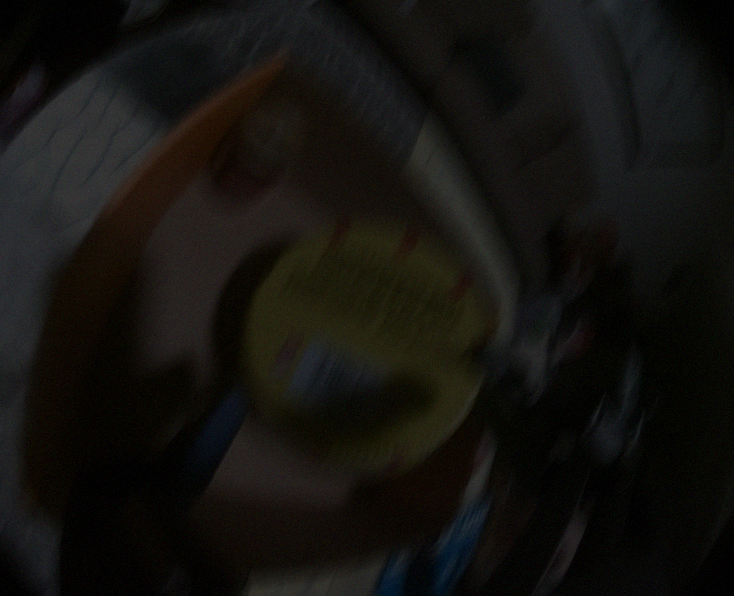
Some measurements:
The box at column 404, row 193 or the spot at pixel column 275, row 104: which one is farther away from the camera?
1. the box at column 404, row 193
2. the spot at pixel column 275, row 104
1.
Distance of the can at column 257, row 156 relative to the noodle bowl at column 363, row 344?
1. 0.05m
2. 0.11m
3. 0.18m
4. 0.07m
2.
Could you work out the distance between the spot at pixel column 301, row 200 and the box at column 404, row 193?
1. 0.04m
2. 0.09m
2.
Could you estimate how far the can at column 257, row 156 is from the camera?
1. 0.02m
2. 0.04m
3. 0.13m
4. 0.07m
3.
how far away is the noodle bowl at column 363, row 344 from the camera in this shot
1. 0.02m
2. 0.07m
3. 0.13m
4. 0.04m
3.
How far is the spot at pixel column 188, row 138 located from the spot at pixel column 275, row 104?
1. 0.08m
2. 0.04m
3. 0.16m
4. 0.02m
1.
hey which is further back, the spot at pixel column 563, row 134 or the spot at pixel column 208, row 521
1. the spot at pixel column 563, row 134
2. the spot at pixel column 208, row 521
1.
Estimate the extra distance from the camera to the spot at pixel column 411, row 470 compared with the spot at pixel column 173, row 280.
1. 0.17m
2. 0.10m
2.
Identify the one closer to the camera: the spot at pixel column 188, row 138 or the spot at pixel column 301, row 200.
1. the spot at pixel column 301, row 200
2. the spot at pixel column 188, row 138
2.
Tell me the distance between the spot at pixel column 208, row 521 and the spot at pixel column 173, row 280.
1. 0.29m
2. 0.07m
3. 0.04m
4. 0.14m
4.
